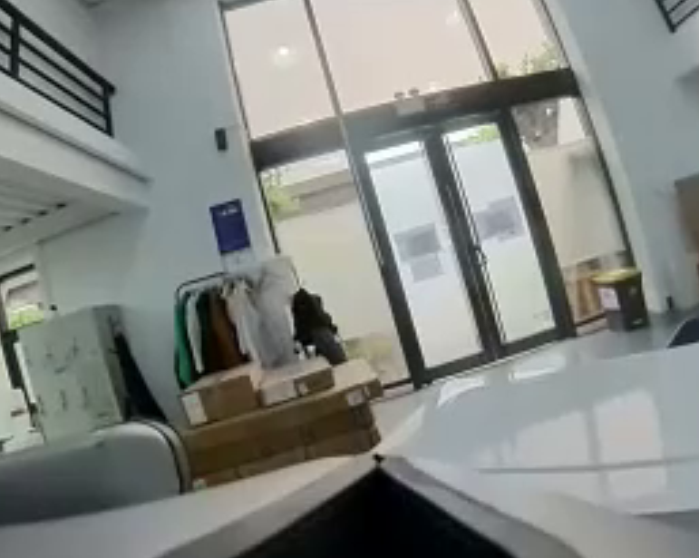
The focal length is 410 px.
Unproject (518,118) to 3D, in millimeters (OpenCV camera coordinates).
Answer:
(1639, -1585, 3660)

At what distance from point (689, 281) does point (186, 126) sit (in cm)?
502.4

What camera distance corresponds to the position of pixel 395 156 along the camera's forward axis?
3.728 meters

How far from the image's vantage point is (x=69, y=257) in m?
3.627

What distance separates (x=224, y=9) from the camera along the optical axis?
12.370ft

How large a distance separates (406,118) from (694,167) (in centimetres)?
295.4

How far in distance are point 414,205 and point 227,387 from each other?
89.72 inches

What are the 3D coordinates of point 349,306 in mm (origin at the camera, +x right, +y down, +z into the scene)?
(-3, 244, 3669)

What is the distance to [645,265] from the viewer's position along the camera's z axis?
10.773 feet

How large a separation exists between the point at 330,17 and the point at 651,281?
13.475ft

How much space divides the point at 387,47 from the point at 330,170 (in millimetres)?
1407

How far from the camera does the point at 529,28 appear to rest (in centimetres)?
364.0

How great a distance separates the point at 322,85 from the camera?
3.730m

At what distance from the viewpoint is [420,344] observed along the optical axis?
3.682 meters

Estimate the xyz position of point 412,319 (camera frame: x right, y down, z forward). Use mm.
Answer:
(565, 374, 3691)

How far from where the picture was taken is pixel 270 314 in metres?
3.140

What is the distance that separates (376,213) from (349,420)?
2.016 m

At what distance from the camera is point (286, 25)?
3757 mm
